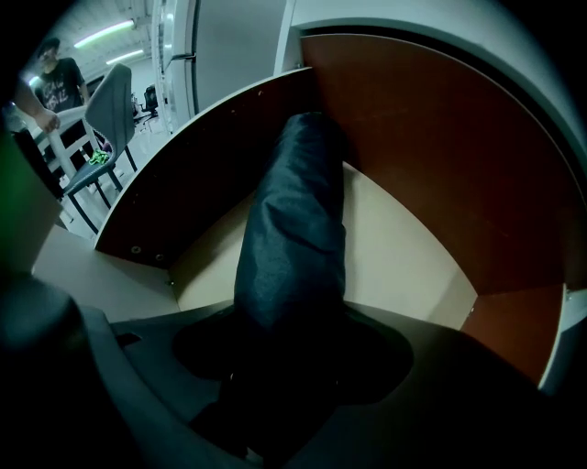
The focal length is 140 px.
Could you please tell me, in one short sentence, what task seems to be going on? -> A gripper seems to be putting a long dark item into a drawer or taking it out.
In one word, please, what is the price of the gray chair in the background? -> Unknown
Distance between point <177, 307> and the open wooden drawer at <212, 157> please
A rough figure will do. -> Somewhere around 17 centimetres.
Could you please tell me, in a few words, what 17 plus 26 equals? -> It equals 43.
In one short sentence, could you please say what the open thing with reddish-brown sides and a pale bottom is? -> It looks like an open wooden drawer.
